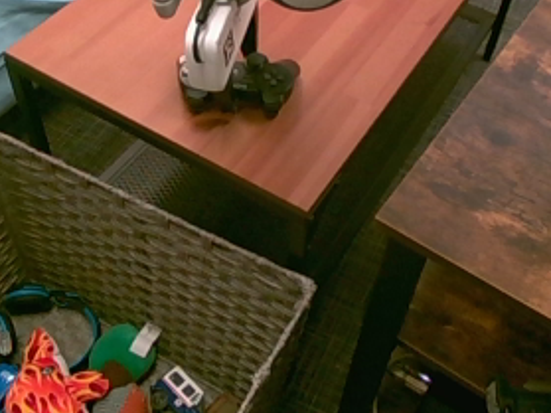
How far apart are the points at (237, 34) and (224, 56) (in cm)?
4.5
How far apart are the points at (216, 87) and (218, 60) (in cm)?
3.4
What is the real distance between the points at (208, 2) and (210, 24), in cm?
2.1
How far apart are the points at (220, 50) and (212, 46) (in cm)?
1.5
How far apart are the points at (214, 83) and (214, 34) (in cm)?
5.6
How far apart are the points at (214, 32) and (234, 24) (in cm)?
5.7
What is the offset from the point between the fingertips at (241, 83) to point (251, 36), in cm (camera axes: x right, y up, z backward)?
1.3, 5.6, 1.0
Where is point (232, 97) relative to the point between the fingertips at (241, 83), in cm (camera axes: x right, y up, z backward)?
-0.5, -1.8, 6.6
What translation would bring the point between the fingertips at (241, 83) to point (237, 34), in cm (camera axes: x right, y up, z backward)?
0.6, 4.8, 11.7
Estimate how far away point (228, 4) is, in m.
0.780
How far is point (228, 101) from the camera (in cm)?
88.5
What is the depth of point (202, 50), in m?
0.758
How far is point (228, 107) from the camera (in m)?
0.898
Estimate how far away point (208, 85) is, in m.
0.789
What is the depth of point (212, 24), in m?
0.762
